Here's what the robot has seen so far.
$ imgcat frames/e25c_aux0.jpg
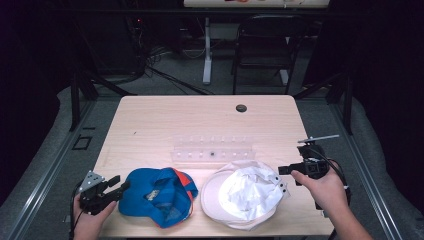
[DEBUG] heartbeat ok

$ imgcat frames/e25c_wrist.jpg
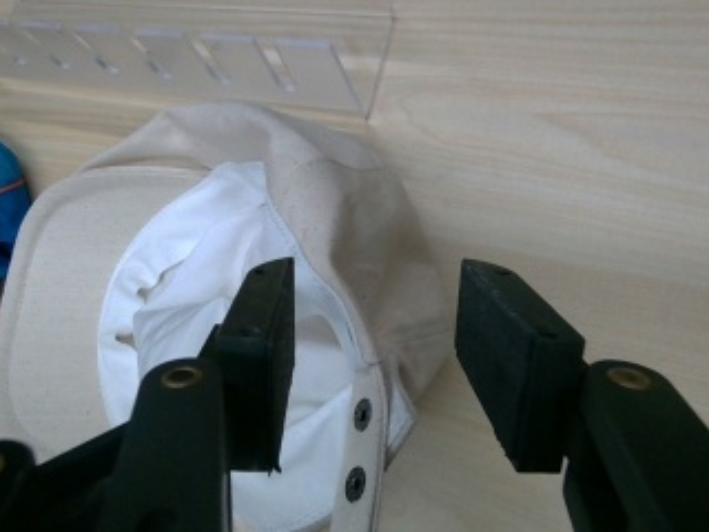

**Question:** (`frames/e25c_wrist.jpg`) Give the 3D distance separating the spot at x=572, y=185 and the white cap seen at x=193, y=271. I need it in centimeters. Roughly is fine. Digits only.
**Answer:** 20

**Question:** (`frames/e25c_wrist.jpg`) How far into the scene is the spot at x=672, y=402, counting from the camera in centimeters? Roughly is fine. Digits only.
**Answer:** 6

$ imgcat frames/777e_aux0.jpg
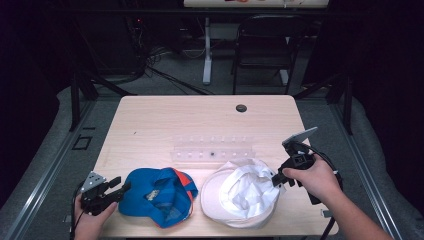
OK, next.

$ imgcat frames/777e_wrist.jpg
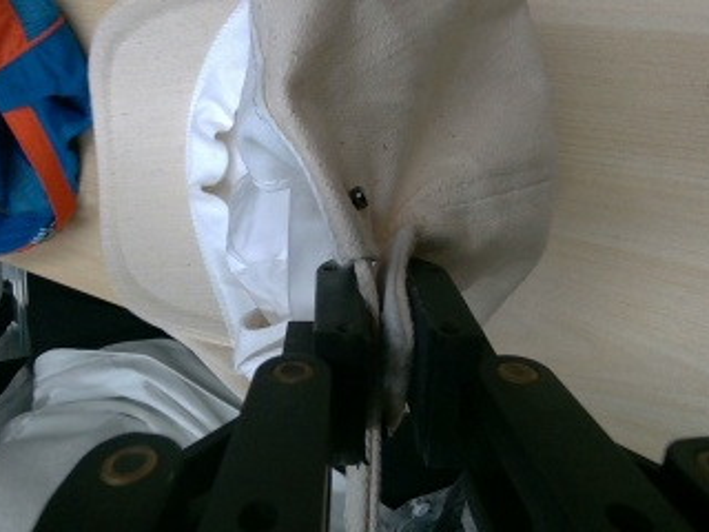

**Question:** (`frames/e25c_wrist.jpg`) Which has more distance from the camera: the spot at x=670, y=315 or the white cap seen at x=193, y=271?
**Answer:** white cap seen at x=193, y=271

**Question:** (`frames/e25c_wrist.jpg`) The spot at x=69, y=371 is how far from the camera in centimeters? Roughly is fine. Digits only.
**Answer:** 27

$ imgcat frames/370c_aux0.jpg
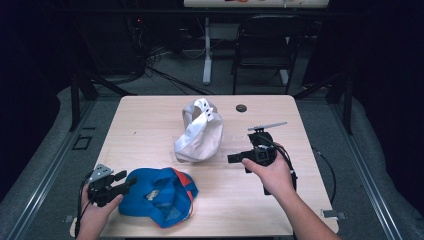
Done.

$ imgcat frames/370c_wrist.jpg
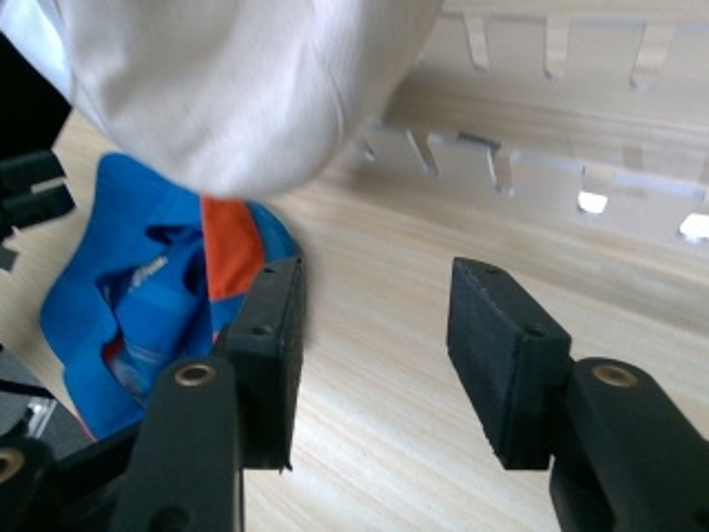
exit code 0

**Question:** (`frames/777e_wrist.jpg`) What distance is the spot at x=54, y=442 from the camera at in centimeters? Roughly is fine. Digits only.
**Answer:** 36

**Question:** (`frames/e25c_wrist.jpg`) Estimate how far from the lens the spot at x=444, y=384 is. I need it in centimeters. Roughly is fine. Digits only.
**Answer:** 23

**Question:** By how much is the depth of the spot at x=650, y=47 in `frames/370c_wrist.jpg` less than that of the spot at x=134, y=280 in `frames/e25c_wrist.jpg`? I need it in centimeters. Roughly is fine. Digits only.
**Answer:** 6

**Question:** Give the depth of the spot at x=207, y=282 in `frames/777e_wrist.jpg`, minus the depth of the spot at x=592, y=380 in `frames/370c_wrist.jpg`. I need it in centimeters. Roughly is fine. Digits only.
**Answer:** 21

